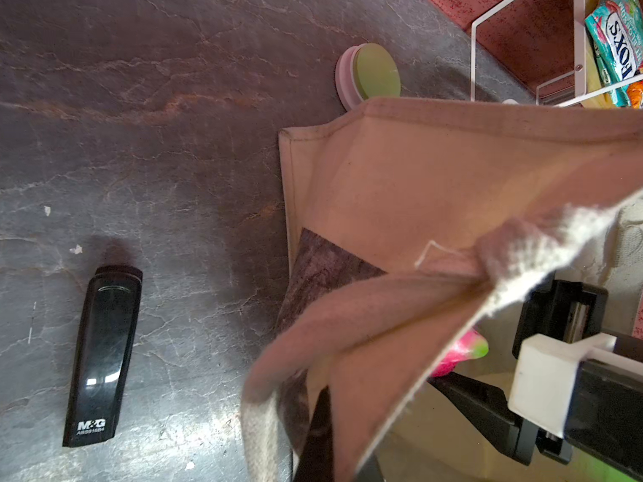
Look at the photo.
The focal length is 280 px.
Q: distance from camera to the black plastic stapler near 104,357 in cm? Round it. Digits only.
A: 19
Q: I need to know which is nearer the camera, the surface at 342,389 or the surface at 83,210.
A: surface at 342,389
Q: Of the surface at 218,446 and the surface at 103,414, which one is farther from the camera?
A: surface at 218,446
Q: How far is the black plastic stapler near 104,357 to the surface at 83,210 in cm? Round it. Digits only.
A: 10
Q: What distance is the surface at 131,443 from the camera at in cm? Round it. Digits only.
A: 22
